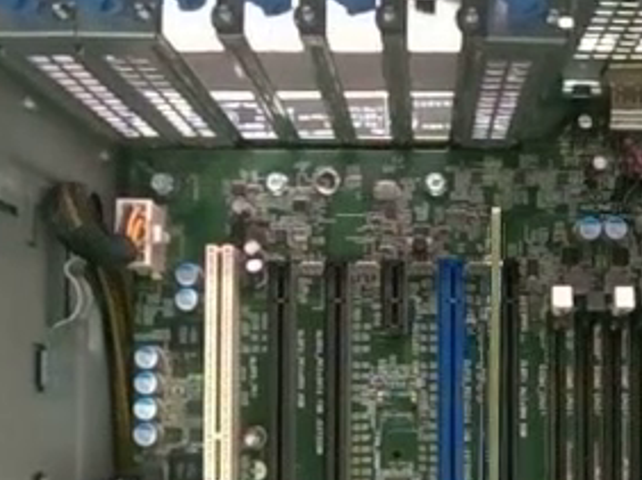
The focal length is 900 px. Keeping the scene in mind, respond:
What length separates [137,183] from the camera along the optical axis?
1.139 ft

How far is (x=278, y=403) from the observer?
0.322 meters

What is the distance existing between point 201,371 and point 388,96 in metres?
0.124

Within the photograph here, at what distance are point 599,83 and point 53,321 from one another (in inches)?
7.82

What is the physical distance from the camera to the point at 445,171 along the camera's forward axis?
0.335 meters

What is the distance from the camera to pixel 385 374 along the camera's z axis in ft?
1.069

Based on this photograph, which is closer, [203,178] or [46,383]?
[46,383]

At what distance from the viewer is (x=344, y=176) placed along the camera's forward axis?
0.339m

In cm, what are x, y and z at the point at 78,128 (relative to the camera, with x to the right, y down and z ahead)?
(-7.8, -3.6, 31.4)

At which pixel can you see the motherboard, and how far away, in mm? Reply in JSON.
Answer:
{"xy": [404, 447], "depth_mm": 321}

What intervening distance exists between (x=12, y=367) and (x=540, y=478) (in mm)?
180

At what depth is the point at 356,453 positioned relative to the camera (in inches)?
12.68

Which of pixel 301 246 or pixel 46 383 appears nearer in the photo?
pixel 46 383

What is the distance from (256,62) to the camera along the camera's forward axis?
25.8 cm

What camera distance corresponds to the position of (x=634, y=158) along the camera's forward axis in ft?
1.066

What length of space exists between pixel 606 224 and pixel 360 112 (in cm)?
9.7

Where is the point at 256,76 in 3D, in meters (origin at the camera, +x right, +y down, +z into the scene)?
(-0.018, -0.046, 0.268)

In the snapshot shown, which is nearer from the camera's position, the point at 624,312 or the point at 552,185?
the point at 624,312
